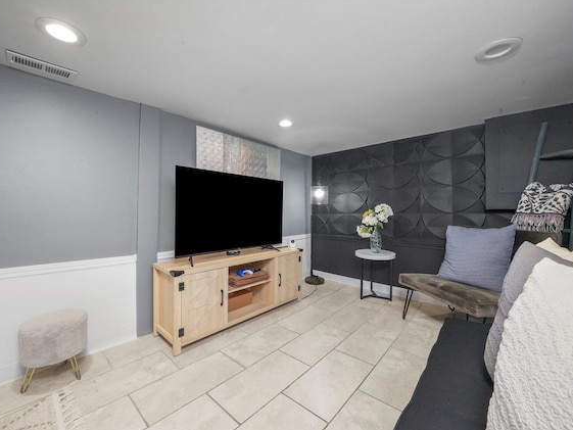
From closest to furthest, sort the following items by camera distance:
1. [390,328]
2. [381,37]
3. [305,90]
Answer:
[381,37], [305,90], [390,328]

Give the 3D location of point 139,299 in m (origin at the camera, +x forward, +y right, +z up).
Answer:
(2.17, -1.40, -0.80)

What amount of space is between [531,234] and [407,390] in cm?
181

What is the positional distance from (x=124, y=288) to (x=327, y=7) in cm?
257

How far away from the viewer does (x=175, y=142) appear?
241 centimetres

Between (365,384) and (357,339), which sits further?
(357,339)

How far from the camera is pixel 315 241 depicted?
4.22 meters

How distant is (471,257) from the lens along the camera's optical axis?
2.43m

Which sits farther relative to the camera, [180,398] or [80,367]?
[80,367]

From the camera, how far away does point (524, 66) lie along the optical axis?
5.56ft

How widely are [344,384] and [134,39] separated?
260cm

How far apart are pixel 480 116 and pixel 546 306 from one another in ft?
8.46

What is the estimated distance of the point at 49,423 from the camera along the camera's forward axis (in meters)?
1.28

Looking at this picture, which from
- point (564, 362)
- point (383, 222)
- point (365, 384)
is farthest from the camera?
point (383, 222)

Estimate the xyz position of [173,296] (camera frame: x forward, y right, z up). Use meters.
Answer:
(1.95, -0.96, -0.69)

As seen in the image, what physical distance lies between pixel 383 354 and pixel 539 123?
2656 millimetres

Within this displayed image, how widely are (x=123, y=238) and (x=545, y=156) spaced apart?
3992mm

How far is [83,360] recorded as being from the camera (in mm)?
1835

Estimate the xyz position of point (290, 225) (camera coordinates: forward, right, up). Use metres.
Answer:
(3.87, 0.06, -0.17)

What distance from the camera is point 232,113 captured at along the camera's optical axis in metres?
2.40

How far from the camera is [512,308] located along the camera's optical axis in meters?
0.86

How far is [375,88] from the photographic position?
1962 mm

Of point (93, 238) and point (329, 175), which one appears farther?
point (329, 175)
